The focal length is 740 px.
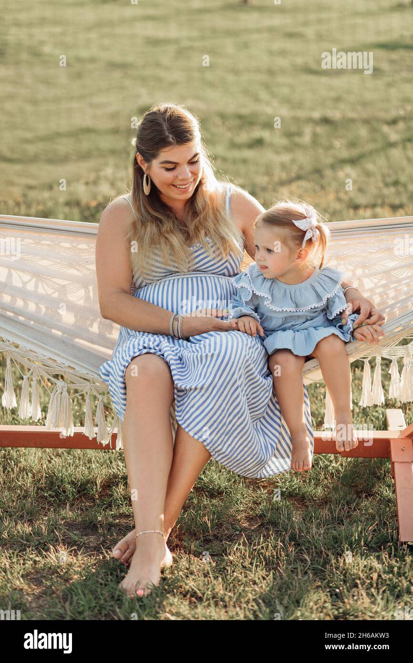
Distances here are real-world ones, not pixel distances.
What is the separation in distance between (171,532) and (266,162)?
18.6 feet

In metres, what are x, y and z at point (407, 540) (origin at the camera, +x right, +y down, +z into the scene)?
(0.58, 0.61, 2.15)

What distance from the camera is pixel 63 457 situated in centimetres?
277

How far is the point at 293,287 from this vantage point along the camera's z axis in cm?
225

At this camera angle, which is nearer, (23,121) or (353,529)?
(353,529)

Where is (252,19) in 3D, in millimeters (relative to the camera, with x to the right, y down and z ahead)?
(652, -4418, 10461)

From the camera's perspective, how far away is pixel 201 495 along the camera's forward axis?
2504mm

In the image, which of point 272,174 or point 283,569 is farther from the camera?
point 272,174

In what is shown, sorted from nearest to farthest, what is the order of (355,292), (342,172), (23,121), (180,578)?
(180,578) < (355,292) < (342,172) < (23,121)

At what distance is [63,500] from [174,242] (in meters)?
0.96

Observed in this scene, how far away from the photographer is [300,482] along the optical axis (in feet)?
8.39

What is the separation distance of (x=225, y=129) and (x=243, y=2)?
398cm

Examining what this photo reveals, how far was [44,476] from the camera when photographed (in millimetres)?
2648

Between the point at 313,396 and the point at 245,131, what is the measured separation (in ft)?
17.5

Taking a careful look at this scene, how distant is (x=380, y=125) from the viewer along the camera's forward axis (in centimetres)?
778

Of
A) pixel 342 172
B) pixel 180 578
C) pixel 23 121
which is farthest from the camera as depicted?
pixel 23 121

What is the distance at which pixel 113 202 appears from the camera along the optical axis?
2.41 meters

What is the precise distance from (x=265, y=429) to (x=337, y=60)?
8.03 meters

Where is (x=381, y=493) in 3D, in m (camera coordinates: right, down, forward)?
(0.58, 0.54, 2.46)

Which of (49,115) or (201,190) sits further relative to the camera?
(49,115)

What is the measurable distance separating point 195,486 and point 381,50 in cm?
830

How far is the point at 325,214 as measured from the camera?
18.3 feet

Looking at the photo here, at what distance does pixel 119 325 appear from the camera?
2.38 meters
